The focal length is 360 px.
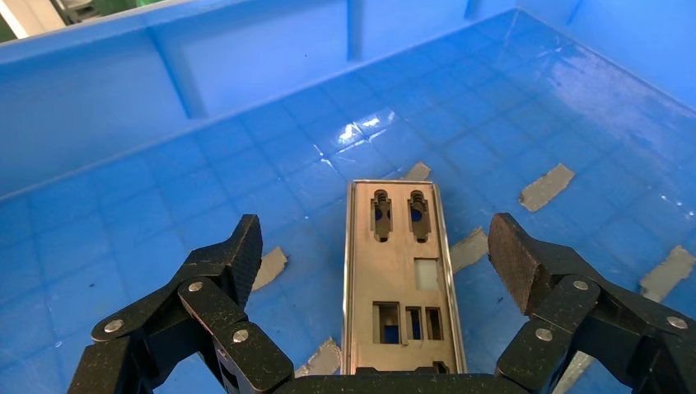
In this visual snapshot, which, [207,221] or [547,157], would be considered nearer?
[207,221]

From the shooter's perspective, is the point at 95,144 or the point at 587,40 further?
the point at 587,40

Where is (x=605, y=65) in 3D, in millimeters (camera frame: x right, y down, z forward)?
(235, -120, 324)

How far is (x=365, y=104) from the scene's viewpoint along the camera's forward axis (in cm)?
28.7

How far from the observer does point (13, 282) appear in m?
0.193

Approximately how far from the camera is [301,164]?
248 millimetres

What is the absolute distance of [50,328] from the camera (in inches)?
7.00

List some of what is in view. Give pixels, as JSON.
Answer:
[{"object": "plate", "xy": [403, 280]}]

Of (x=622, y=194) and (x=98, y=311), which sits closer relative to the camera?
(x=98, y=311)

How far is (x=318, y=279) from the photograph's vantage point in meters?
0.197

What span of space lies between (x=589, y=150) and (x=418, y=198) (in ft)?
0.485

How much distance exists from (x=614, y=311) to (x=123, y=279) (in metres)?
0.220

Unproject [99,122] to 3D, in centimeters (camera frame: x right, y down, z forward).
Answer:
(-15.6, -4.7, 22.5)

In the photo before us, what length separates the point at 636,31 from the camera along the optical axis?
0.984ft

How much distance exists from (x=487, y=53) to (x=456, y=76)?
0.051 meters

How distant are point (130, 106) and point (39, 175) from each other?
0.072 m

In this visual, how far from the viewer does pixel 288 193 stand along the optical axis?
233 millimetres

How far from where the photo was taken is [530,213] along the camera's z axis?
0.227 m
